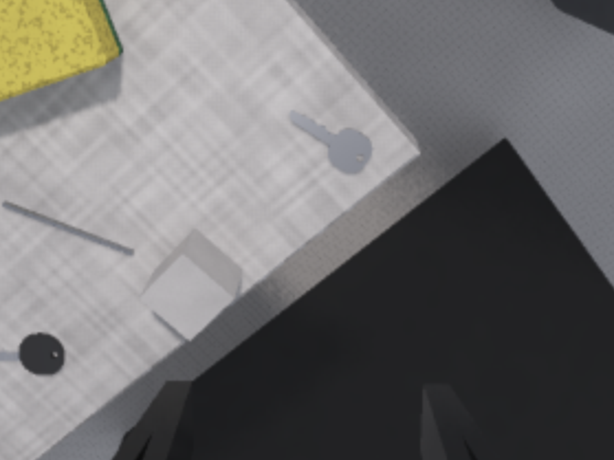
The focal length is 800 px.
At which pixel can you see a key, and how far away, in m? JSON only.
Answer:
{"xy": [340, 144], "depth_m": 0.368}

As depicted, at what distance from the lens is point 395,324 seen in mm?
1074

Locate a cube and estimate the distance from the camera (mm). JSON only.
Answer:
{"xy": [192, 285], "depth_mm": 367}

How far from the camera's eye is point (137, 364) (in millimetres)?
422

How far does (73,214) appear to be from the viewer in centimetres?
39.2

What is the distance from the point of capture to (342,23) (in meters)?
1.252

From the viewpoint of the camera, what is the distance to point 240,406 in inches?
49.02

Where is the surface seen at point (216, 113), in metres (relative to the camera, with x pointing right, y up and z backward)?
(-0.042, 0.055, -0.369)

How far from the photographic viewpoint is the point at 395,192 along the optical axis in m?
1.355

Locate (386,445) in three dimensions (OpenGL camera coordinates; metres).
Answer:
(0.084, -0.229, -0.867)

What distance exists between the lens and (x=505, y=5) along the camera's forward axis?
4.038 ft

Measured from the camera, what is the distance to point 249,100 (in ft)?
1.200
